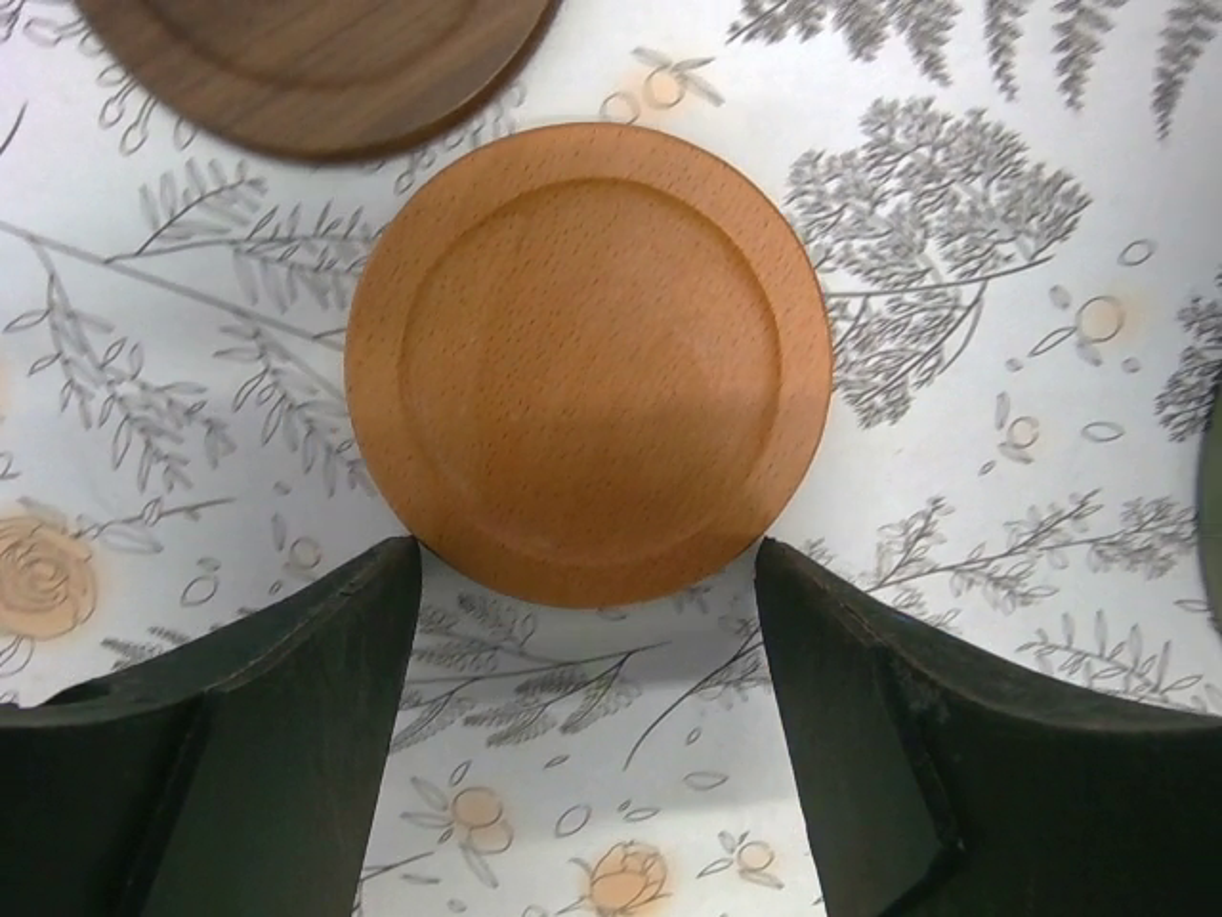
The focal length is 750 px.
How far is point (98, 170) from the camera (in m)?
0.134
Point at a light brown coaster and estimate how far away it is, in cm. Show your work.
Position in the image: (589, 363)
Edge pixels: (371, 473), (807, 255)
Size in the image = √((807 − 371)² + (473 − 255)²) = 487 px
Physical size ≈ 8.8 cm
Depth = focal length × physical size ÷ size in the image = 750 × 8.8 ÷ 487 = 13.6 cm
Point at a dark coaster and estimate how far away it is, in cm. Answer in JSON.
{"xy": [316, 67], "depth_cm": 12.8}
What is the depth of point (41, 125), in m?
0.132
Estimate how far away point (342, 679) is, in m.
0.104
